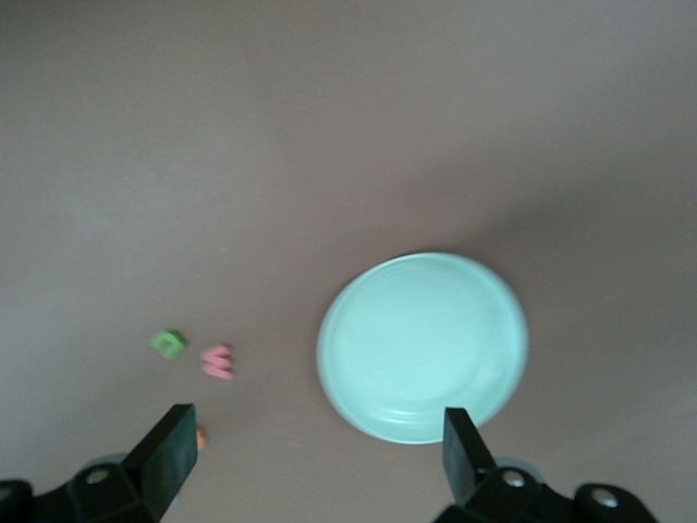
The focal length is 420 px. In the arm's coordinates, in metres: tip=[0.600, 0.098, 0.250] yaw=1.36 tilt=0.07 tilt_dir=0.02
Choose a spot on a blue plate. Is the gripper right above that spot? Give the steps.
Blue plate: pixel (425, 335)
Where the gripper would land: (333, 276)
Offset right in the image ≈ 0.091 m
Offset up in the image ≈ -0.062 m
Image right, in the arm's axes = (cos(yaw), sin(yaw)) = (cos(1.36), sin(1.36)) = (0.209, 0.978)
Image up, in the arm's axes = (-sin(yaw), cos(yaw)) = (-0.978, 0.209)
Move = offset right * image right + offset up * image up = 0.091 * (0.209, 0.978) + (-0.062) * (-0.978, 0.209) = (0.080, 0.076) m
New position = tip + move = (0.600, 0.098) + (0.080, 0.076) = (0.680, 0.174) m
Distance to move = sqrt(0.080^2 + 0.076^2) = 0.110 m
Lined up (within 0.02 m)? 0.110 >= 0.02, so no
